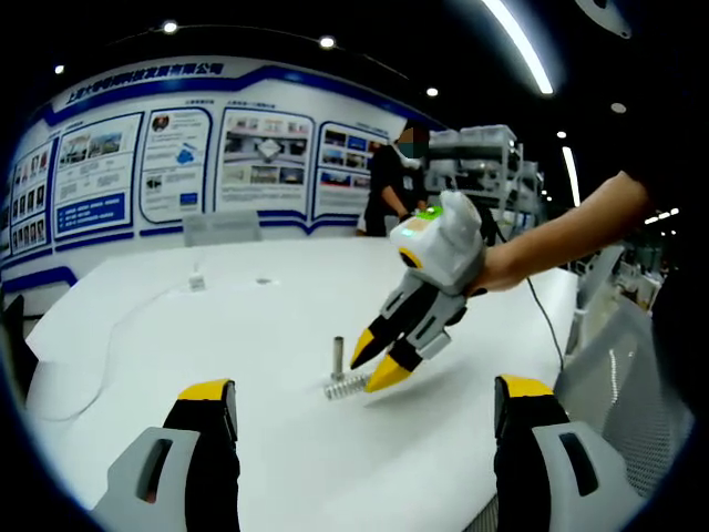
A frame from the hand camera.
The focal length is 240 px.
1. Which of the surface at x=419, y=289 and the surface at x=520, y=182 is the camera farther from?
The surface at x=520, y=182
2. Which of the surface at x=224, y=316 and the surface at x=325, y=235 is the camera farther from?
The surface at x=325, y=235
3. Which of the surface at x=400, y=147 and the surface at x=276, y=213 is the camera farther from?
The surface at x=276, y=213
